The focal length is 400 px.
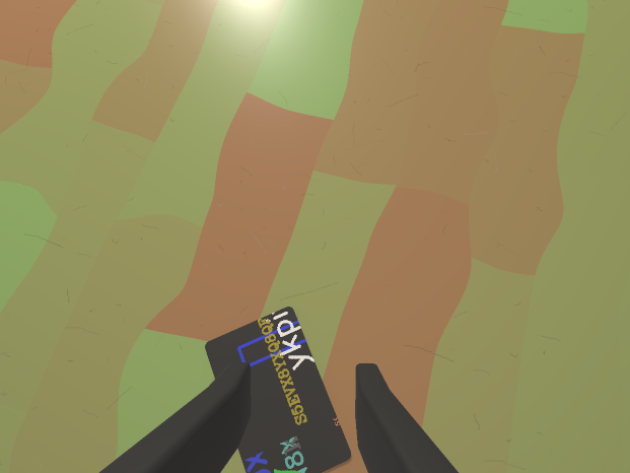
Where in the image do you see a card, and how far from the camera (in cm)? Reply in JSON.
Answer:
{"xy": [281, 404], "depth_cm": 21.7}

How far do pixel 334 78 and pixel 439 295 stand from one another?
0.527 feet

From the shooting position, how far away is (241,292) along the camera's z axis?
0.24m

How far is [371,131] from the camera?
0.856 ft

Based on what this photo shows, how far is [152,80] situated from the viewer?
286 mm

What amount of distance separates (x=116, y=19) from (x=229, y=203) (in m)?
0.17

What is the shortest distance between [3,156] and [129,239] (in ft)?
0.36

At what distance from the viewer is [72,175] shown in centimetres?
26.9

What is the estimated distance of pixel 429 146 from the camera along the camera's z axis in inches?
10.01

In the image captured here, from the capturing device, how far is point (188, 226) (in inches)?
9.92

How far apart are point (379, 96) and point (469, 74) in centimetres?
6.3

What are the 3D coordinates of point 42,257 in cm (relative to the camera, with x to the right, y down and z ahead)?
(-16.7, 1.3, 25.4)

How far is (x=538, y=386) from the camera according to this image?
0.21 metres

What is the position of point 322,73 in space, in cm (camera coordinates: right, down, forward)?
(0.5, -11.2, 27.7)

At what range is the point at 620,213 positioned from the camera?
0.23 meters
